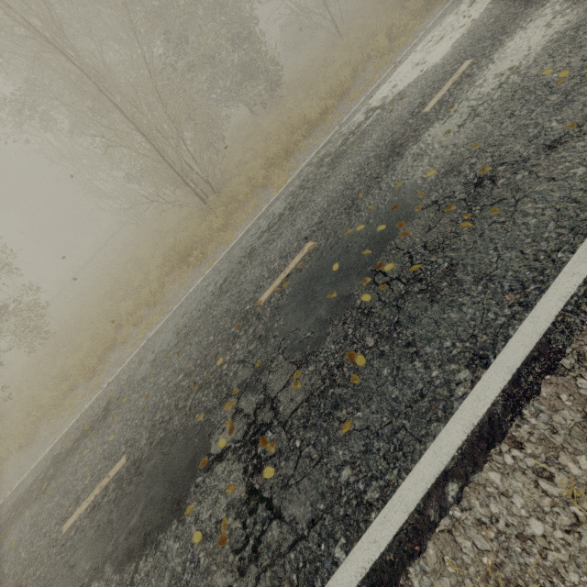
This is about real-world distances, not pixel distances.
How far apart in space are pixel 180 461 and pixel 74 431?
5088 millimetres

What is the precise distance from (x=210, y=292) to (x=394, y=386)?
5306 millimetres

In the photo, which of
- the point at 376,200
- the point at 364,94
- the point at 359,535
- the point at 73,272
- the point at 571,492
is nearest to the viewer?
the point at 571,492

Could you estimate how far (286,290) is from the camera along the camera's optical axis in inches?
199

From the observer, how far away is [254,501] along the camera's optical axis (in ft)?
10.3

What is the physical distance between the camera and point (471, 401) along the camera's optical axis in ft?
8.23

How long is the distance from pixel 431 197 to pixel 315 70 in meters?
16.6

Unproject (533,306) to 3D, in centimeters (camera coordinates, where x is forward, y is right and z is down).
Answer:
(265, 216, 12)

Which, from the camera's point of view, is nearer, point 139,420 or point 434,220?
point 434,220

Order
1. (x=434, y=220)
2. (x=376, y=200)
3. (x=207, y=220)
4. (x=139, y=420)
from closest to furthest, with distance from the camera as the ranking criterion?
1. (x=434, y=220)
2. (x=376, y=200)
3. (x=139, y=420)
4. (x=207, y=220)

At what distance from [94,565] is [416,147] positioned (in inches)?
318

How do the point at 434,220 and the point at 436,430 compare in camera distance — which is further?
the point at 434,220

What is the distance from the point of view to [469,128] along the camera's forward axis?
4621 mm

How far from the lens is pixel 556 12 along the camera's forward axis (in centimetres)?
506

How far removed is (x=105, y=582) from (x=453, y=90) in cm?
948

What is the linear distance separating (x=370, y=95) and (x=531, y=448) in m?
9.61

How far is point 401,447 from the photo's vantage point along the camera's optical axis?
2619mm

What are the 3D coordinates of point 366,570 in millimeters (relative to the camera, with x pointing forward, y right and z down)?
(2279, 566, 2155)

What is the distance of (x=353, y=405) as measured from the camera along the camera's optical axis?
10.2ft

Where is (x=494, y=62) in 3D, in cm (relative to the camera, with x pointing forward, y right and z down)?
(530, 364, -417)

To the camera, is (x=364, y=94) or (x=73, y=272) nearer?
(x=364, y=94)

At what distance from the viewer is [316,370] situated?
12.0 ft

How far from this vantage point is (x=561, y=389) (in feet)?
7.52
